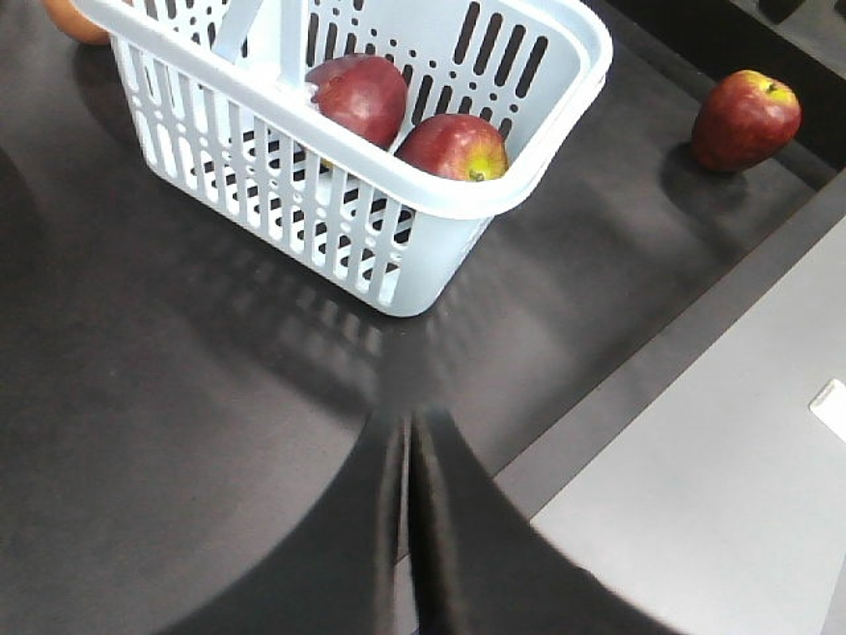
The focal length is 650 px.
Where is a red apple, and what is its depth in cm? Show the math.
Position in the image: (362, 91)
Edges: (318, 66), (403, 114)
Size in pixels = sqrt((403 - 318)^2 + (114 - 66)^2) = 98 px
True size ≈ 6.5 cm
Distance from the camera = focal length * true size / size in pixels = 650 * 6.5 / 98 = 43.1 cm
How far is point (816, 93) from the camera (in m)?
0.589
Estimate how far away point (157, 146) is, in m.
0.404
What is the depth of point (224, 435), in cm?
35.4
